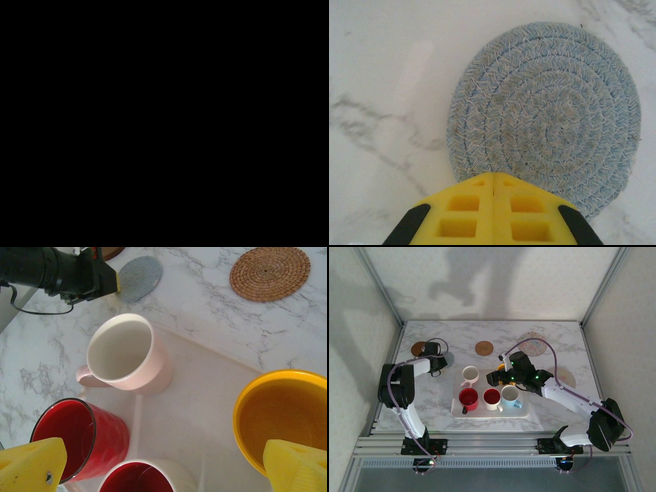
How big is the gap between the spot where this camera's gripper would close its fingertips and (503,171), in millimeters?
7

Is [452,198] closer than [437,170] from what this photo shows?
Yes

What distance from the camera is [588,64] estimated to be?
0.330 ft

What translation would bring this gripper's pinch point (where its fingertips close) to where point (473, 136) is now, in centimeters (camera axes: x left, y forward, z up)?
(0.9, -0.3, 2.3)

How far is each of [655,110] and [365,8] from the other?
0.164 meters

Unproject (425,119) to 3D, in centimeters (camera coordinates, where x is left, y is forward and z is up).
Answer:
(3.0, 9.2, 0.1)

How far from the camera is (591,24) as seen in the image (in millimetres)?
112

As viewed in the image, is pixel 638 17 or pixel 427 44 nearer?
pixel 427 44

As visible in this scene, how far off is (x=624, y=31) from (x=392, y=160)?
14.5cm

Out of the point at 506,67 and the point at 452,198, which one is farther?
the point at 506,67

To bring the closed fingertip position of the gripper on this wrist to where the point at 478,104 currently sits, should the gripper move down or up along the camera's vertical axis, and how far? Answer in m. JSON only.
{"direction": "up", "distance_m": 0.038}

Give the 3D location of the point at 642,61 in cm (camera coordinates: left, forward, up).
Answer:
(-9.1, 11.9, 3.6)

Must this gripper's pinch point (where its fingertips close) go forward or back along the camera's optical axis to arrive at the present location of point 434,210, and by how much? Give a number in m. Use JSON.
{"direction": "back", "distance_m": 0.033}

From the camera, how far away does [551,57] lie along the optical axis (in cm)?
9.7

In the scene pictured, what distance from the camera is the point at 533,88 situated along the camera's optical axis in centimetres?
9.7

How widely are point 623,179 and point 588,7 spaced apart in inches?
3.80

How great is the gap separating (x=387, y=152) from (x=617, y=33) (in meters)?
0.139

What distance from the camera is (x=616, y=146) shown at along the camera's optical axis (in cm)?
10.4

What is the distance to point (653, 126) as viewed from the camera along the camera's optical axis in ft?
0.397

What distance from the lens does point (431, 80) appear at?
93 mm

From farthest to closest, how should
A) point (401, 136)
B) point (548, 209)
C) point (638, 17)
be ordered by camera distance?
1. point (638, 17)
2. point (401, 136)
3. point (548, 209)

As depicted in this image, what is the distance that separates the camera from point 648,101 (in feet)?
0.392

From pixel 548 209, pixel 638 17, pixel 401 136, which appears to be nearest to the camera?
pixel 548 209

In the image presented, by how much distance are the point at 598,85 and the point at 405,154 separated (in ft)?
0.330

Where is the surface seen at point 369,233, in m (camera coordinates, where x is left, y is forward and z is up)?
(0.054, 0.087, -0.049)

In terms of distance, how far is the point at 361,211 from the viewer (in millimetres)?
86

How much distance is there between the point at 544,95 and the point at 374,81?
0.078 m
